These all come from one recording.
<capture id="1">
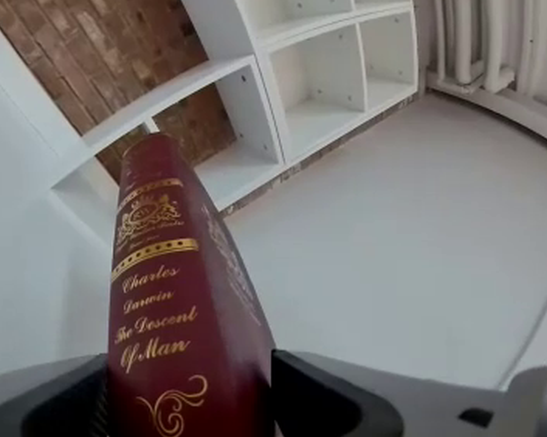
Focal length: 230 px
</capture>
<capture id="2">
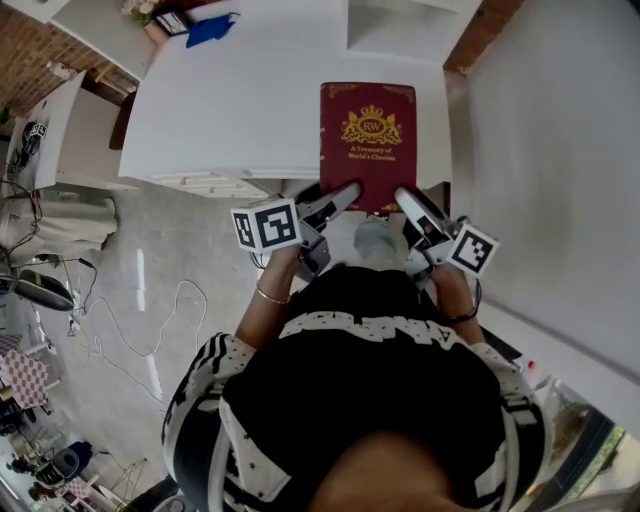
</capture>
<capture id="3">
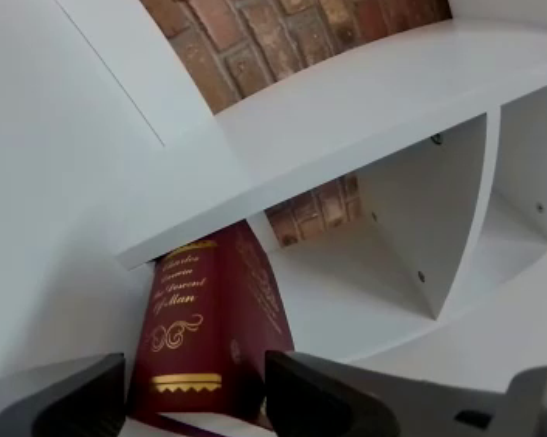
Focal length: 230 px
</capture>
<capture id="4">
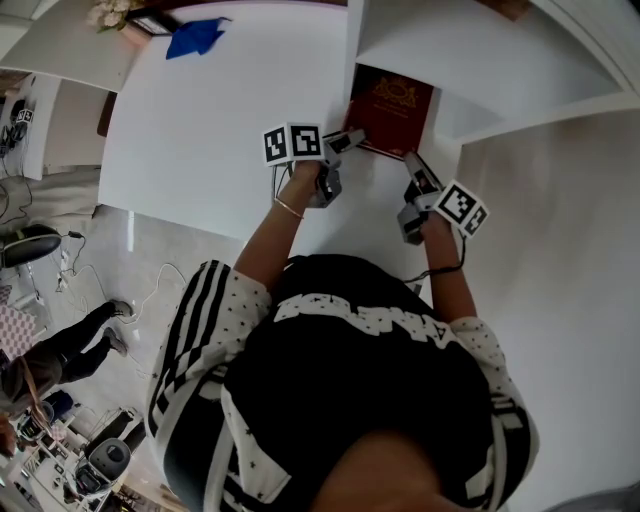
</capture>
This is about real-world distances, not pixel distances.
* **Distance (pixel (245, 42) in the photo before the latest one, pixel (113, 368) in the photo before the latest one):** 39cm.
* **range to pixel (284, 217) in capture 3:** 49cm.
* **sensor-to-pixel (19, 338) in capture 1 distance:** 12cm.
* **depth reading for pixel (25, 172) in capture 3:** 7cm.
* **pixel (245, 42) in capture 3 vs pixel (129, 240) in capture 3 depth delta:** 18cm.
